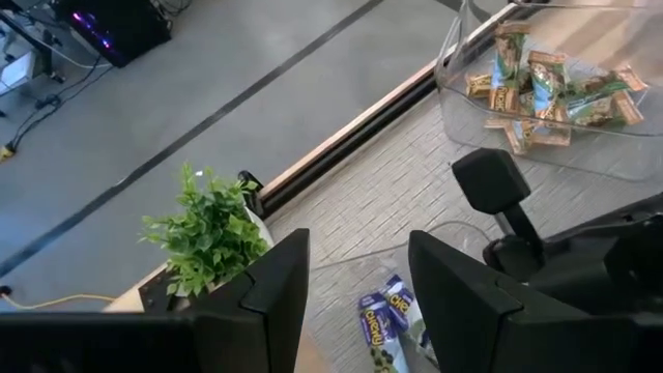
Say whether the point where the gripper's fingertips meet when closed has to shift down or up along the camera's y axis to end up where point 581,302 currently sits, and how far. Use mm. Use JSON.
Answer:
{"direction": "down", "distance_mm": 31}

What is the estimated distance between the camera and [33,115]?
2459mm

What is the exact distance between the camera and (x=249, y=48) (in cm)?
217.0

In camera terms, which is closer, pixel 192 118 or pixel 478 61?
pixel 478 61

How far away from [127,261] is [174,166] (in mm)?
540

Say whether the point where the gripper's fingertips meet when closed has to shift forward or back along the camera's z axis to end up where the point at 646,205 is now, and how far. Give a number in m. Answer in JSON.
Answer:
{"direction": "forward", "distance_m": 0.069}

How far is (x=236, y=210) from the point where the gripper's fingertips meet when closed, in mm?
252

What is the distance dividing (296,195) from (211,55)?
213.0cm

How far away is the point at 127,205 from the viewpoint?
5.812 ft

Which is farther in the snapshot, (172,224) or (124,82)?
(124,82)

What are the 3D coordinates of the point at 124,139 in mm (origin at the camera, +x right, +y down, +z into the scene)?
(-1289, -310, 2051)

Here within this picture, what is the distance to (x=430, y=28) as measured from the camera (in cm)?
179.9

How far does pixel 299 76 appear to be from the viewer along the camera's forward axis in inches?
75.51

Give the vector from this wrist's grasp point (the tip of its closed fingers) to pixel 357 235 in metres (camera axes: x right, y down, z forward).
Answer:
(0.020, 0.038, 0.309)

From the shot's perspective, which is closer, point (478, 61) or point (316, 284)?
point (316, 284)

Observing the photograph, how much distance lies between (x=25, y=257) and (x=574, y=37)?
246.2cm

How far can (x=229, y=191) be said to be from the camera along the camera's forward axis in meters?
0.336

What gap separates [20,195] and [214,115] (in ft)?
4.381

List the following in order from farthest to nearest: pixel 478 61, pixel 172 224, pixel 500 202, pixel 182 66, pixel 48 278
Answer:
1. pixel 182 66
2. pixel 48 278
3. pixel 478 61
4. pixel 172 224
5. pixel 500 202

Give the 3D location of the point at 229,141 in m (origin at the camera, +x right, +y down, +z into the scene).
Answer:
(-0.566, -0.262, 1.817)

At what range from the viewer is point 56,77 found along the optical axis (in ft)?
8.324

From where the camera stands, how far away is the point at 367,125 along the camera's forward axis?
48.0 centimetres

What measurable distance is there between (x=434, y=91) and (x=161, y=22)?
2.550 m

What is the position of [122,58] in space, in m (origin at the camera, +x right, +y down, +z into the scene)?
(-1.532, -0.952, 2.408)

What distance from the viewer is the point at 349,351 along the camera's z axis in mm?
359

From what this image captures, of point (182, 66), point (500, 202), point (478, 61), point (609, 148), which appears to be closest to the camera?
point (500, 202)

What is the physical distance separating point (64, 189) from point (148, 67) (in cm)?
99.1
